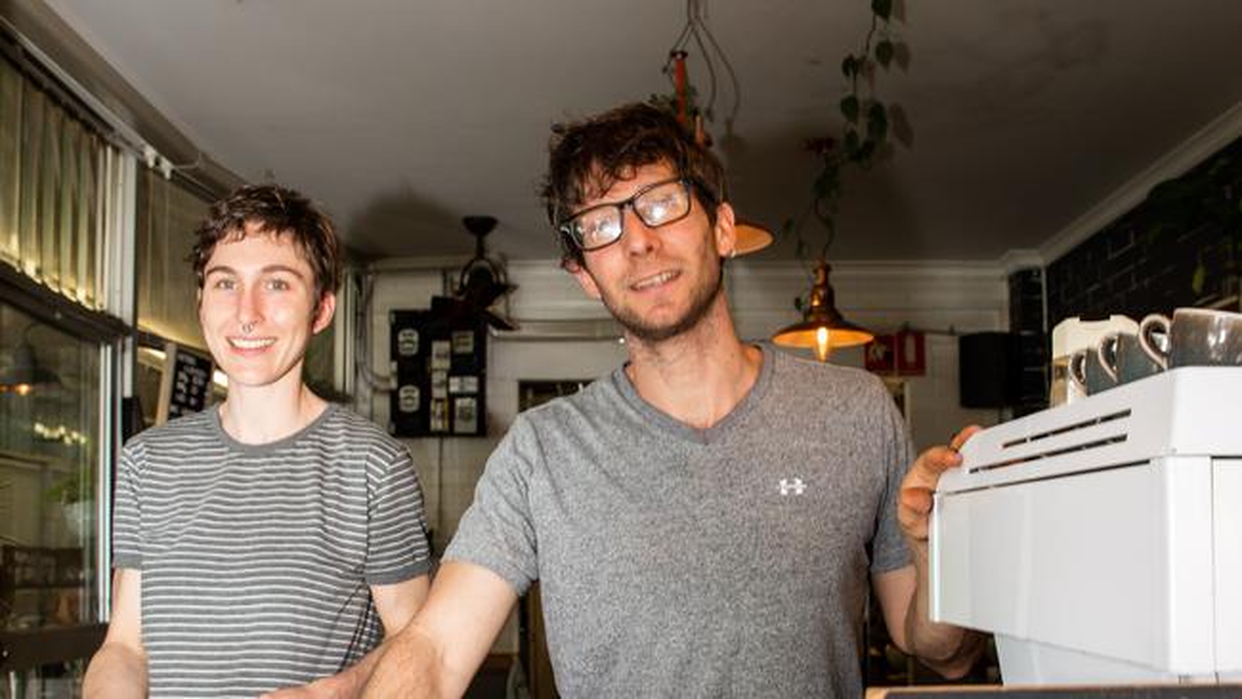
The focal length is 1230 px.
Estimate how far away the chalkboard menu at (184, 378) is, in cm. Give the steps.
Edge pixels: (172, 343), (158, 424)
Physical size ≈ 32.5 cm
Size in pixels = √((172 - 158)² + (424 - 343)²) = 82 px
Distance = focal length × physical size / size in pixels = 1230 × 32.5 / 82 = 487.5 cm
